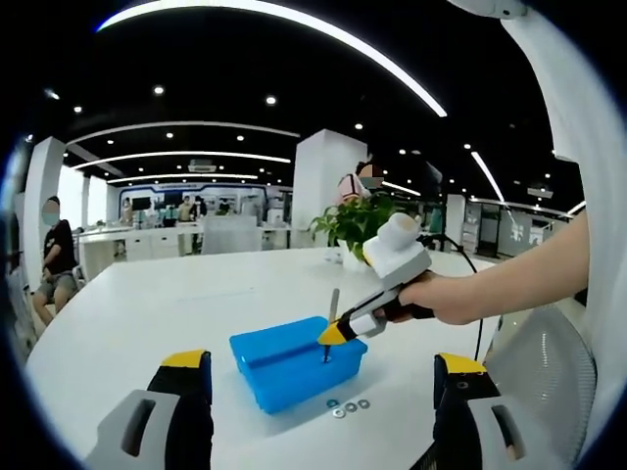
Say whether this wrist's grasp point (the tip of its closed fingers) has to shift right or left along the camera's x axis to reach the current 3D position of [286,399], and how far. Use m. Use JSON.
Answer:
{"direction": "left", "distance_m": 0.048}

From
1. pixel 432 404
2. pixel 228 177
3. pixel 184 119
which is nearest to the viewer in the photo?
pixel 432 404

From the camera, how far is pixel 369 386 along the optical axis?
0.827ft

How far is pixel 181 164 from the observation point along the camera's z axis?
4062 mm

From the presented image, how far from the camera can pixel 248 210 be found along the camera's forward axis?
3.275 metres

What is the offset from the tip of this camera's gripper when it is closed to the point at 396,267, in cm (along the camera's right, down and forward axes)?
(7.5, -4.5, 10.2)

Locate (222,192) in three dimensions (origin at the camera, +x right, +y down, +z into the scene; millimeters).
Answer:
(-2498, -1546, 4472)

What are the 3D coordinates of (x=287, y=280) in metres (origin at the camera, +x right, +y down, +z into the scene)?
(-0.127, 0.086, 0.697)

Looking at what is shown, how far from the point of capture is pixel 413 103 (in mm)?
2033

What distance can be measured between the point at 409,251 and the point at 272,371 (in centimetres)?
25.2

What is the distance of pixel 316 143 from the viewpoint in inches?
122.92

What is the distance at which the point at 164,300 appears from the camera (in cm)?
43.2

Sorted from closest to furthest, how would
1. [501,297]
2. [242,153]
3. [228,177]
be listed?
[501,297] < [242,153] < [228,177]

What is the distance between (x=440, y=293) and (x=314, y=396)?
0.203 metres

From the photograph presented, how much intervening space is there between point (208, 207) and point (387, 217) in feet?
15.904

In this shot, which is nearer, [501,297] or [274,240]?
[501,297]

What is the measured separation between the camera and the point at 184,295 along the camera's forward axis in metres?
0.488

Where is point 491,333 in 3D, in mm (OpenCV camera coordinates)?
(403, 189, 354)

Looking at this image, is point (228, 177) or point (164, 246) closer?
point (164, 246)

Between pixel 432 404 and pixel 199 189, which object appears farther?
pixel 199 189

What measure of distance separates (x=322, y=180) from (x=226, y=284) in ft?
9.145

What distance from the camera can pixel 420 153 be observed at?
3.507 m

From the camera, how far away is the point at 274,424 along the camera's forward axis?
0.578 ft

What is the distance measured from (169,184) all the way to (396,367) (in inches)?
227.16

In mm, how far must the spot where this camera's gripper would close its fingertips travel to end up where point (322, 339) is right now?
161

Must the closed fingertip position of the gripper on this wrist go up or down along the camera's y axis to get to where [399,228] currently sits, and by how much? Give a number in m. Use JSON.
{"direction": "up", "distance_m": 0.087}

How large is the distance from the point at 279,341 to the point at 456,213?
6005 millimetres
